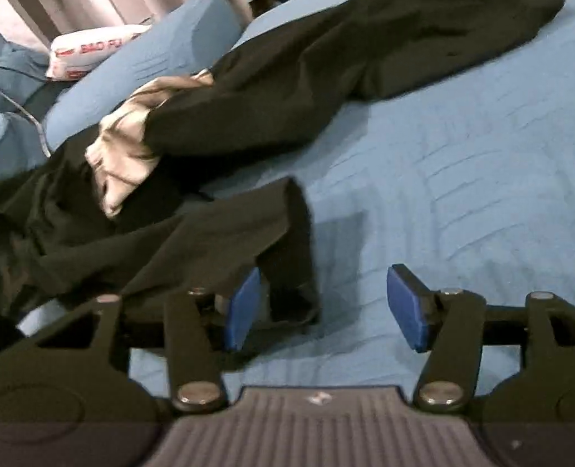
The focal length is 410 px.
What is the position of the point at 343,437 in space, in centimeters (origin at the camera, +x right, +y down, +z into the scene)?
(0.7, 2.9, 5.4)

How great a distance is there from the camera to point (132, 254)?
0.240m

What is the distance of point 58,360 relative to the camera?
0.067m

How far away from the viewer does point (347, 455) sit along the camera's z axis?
5.1 centimetres

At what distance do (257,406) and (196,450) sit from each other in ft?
0.044

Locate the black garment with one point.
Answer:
[259,109]

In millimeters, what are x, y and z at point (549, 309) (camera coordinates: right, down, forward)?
(63, 20, 85)

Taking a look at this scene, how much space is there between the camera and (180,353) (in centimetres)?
7.8

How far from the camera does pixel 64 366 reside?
6.6cm

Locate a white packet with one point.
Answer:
(98, 49)

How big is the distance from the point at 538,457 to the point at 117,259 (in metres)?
0.244

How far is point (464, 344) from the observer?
0.076 meters

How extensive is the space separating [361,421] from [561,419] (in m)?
0.031

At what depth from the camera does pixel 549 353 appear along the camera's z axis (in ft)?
0.214

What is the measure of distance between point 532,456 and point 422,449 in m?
0.016

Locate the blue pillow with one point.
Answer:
(147, 63)

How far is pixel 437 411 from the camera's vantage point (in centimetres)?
5.9

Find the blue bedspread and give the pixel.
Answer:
(565, 119)
